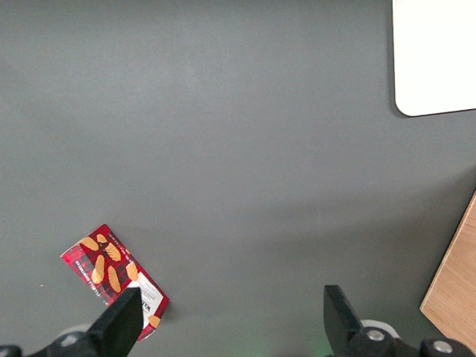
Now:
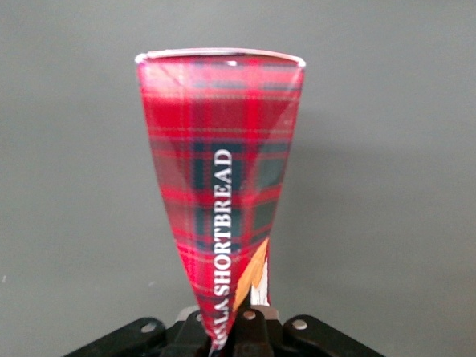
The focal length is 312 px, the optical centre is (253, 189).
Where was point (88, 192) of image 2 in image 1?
[88, 212]
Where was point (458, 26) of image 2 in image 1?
[289, 66]
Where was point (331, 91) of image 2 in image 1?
[225, 118]
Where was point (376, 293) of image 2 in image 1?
[300, 250]
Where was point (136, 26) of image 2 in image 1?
[102, 105]
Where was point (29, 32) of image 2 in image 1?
[43, 121]
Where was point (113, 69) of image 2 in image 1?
[93, 132]
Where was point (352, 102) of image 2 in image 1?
[240, 122]
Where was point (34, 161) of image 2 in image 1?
[52, 198]
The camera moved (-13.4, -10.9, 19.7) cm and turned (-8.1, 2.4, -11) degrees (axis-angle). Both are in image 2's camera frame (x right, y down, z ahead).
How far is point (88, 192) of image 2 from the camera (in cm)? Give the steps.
Match in image 1: (88, 212)
Lens distortion: small
Without the rotation = (88, 212) rotated by (8.1, -2.4, 11) degrees = (73, 134)
Disparity in y = 134 - 192 = -58 px
Pixels from centre = 134 - 189 = -55 px
Depth = (focal length × move down - pixels from centre × move ahead) / disparity = (312 × (-10.9) - (-55) × 19.7) / (-58) = (-3400.8 - (-1083.5)) / (-58) = -2317.3 / (-58) = 40.0 cm
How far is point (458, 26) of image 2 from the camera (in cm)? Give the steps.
Match in image 1: (289, 66)
Lens distortion: small
Without the rotation = (289, 66) rotated by (8.1, -2.4, 11) degrees = (306, 22)
Disparity in x = 306 - 458 = -152 px
Pixels from centre = 306 - 253 = 53 px
Depth = (focal length × move right - pixels from centre × move ahead) / disparity = (312 × (-13.4) - 53 × 19.7) / (-152) = (-4180.8 - 1044.1) / (-152) = -5224.9 / (-152) = 34.4 cm
